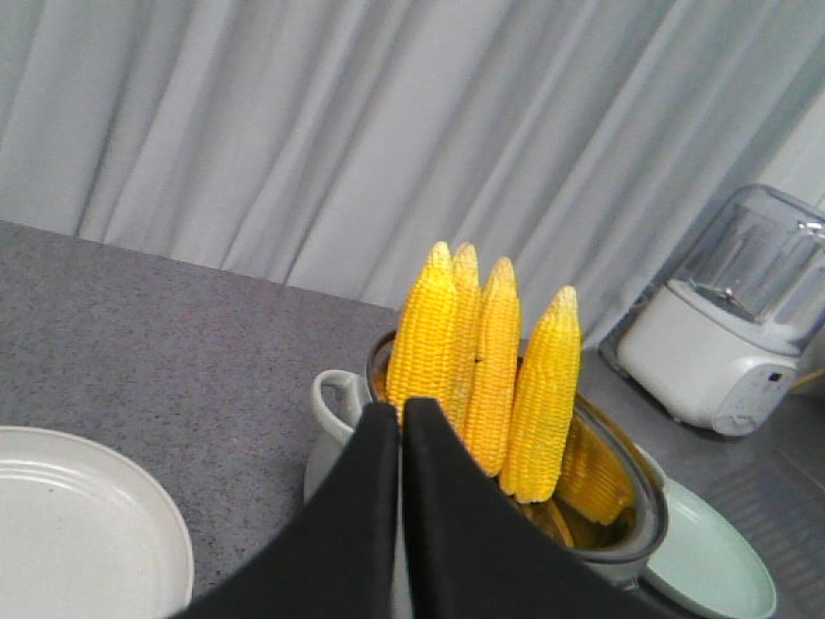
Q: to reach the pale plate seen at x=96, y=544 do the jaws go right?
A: No.
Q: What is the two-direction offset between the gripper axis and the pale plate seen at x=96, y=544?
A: Left 17.7 centimetres / down 21.5 centimetres.
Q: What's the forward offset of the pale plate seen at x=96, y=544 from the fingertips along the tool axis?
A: 20.1 centimetres.
